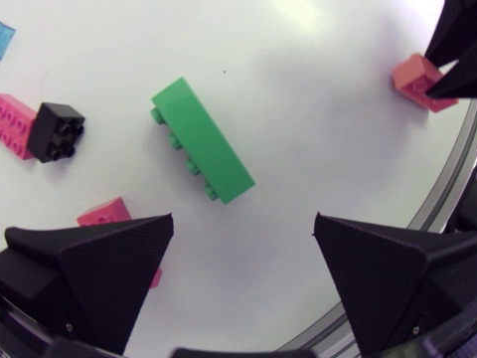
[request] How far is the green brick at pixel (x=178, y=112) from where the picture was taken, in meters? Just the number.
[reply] 0.100
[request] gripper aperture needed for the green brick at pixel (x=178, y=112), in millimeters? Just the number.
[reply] 18
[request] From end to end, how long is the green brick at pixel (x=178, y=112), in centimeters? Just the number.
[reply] 6.2
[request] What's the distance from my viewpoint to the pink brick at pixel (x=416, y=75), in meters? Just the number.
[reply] 0.113
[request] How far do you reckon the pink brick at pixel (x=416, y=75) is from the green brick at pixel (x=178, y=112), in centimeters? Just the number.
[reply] 15.6
